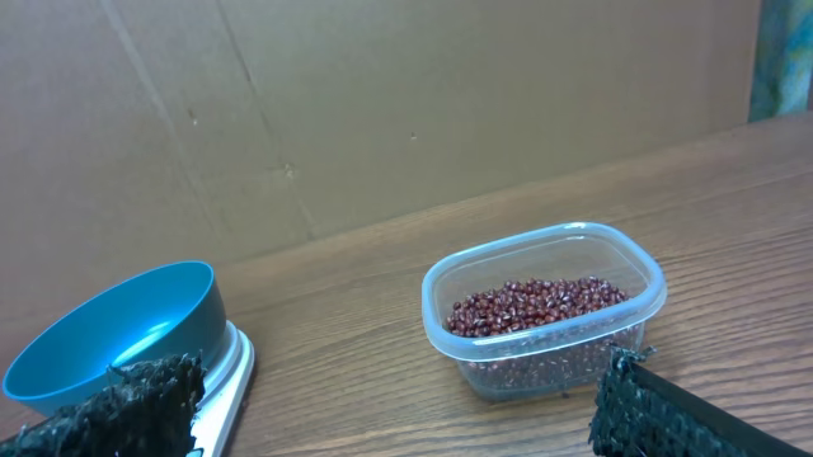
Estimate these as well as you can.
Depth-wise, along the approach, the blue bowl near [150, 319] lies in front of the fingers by 274 mm.
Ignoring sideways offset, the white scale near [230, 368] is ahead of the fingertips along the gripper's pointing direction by 208 mm.
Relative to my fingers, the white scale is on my left.
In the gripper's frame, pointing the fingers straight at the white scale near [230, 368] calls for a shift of 156 mm left and 197 mm down.
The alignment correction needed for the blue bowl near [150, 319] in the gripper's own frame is 265 mm left and 194 mm down.
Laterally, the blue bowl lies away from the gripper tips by 265 mm left.
